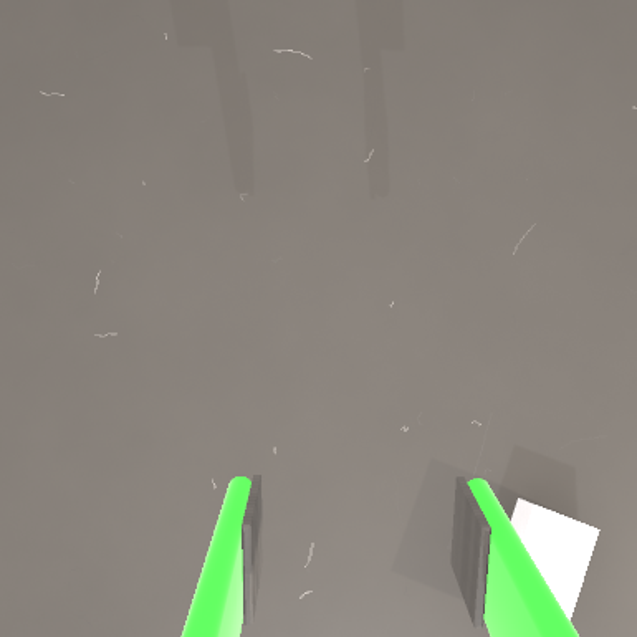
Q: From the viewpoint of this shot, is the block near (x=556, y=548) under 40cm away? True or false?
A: True.
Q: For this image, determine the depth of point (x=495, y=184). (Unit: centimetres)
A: 27.2cm.
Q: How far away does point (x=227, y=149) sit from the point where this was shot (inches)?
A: 11.0in.
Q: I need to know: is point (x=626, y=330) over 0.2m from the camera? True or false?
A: True.
